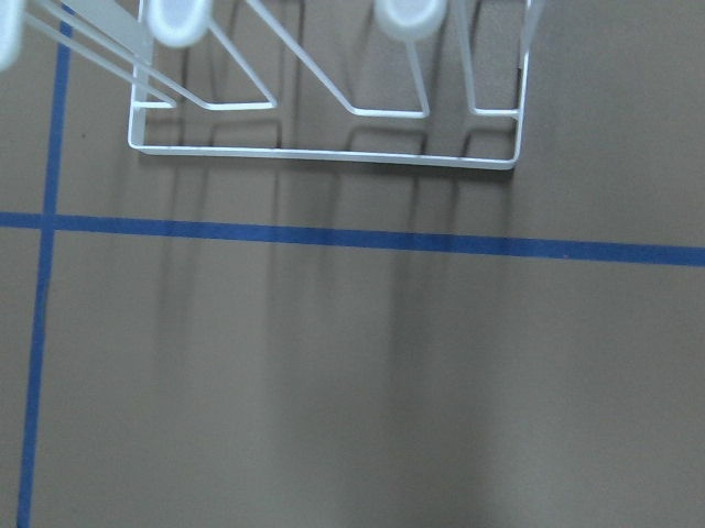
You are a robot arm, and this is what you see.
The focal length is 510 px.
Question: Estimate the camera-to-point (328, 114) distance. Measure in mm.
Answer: 299 millimetres

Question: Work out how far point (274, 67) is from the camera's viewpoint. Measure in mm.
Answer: 306 millimetres

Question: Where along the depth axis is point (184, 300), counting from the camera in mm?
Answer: 313 millimetres

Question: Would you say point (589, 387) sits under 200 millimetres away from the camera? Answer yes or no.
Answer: No

